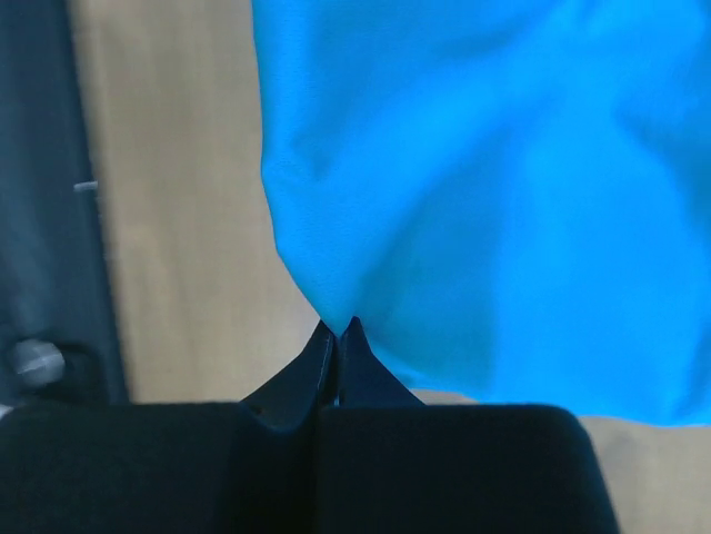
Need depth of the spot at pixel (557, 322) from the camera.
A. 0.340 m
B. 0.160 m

B.

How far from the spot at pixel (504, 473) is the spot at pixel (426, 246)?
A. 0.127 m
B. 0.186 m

A.

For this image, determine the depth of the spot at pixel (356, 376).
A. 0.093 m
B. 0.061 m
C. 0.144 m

A.

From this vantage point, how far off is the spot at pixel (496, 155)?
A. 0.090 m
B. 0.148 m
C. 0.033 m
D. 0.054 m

B.

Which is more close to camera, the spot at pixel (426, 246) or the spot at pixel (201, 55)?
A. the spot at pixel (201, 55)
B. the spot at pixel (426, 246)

B.

